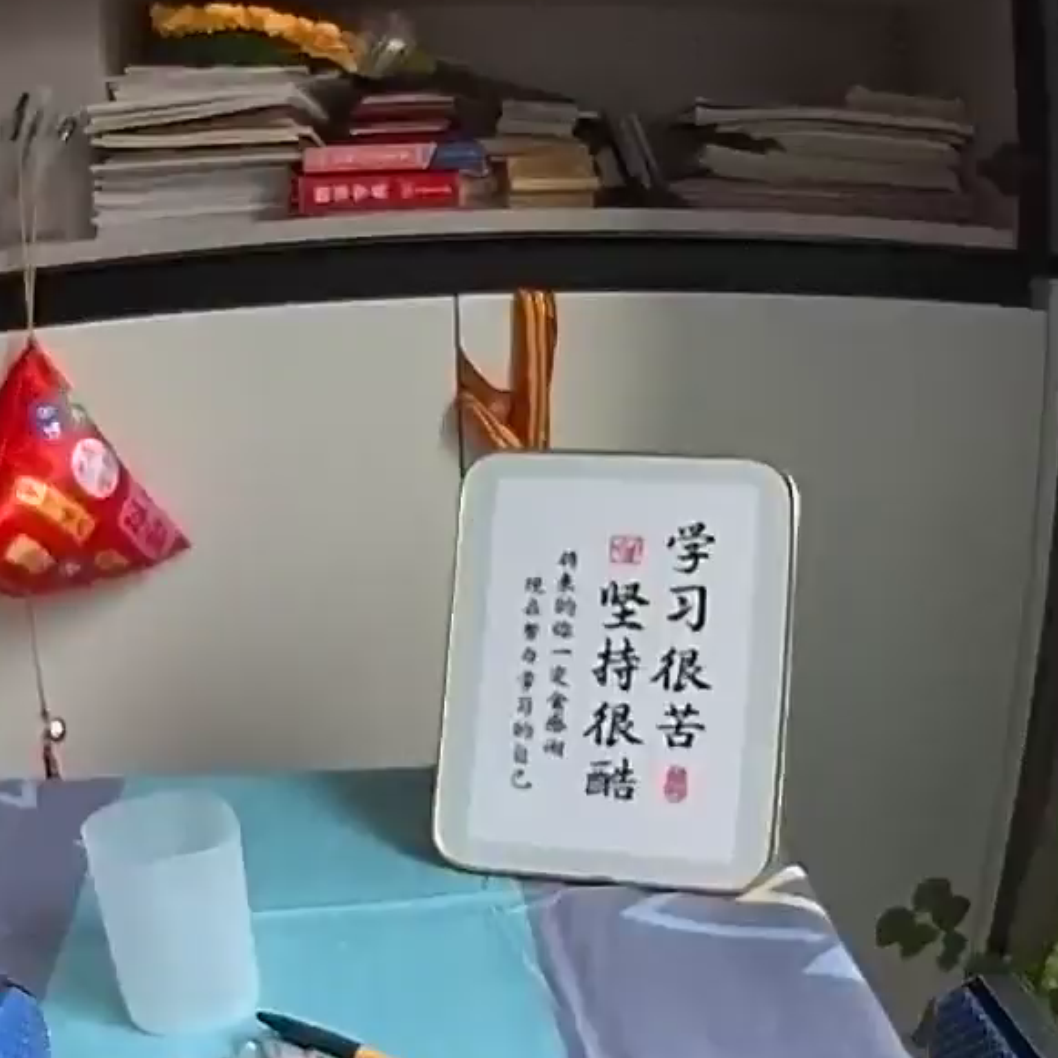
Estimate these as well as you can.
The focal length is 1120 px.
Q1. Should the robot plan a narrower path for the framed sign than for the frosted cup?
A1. no

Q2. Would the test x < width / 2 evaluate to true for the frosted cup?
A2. yes

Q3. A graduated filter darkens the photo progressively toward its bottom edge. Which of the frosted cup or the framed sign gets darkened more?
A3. the frosted cup

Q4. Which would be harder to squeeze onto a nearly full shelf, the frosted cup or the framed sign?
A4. the framed sign

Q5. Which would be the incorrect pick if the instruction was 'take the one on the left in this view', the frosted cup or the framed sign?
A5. the framed sign

